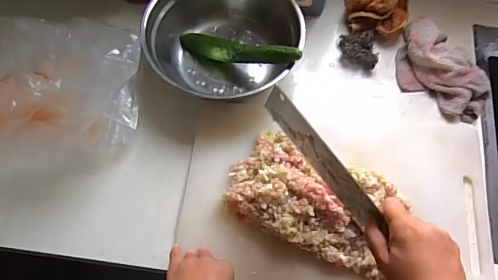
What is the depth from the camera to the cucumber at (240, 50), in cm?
63.4
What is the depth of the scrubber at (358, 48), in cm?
68.6
